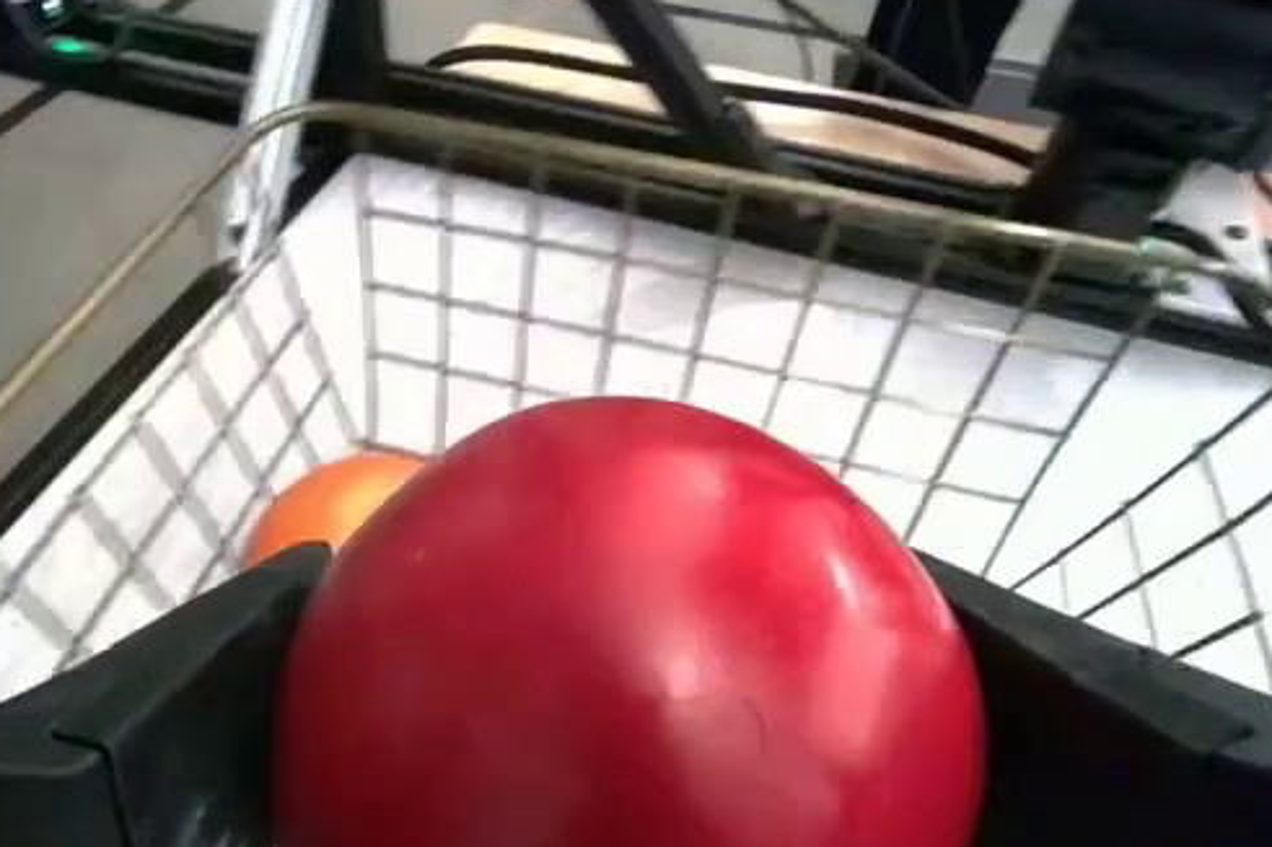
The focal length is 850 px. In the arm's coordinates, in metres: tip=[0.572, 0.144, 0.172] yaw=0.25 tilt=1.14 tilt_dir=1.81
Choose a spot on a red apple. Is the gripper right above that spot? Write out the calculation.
Red apple: at (636, 646)
Spot straight below the gripper: (599, 584)
Error right in the picture: about -0.002 m
Error up in the picture: about -0.029 m
Picture right, in the arm's axes = (cos(yaw), sin(yaw)) = (cos(0.25), sin(0.25)) = (0.969, 0.247)
Picture up, in the arm's axes = (-sin(yaw), cos(yaw)) = (-0.247, 0.969)
Move = error right * picture right + error up * picture up = -0.002 * (0.969, 0.247) + (-0.029) * (-0.247, 0.969) = (0.005, -0.029) m
Target = tip + move = (0.572, 0.144) + (0.005, -0.029) = (0.577, 0.115) m
Length of the move = sqrt(0.005^2 + (-0.029)^2) = 0.029 m
Lined up (within 0.02 m)? 0.029 >= 0.02, so no
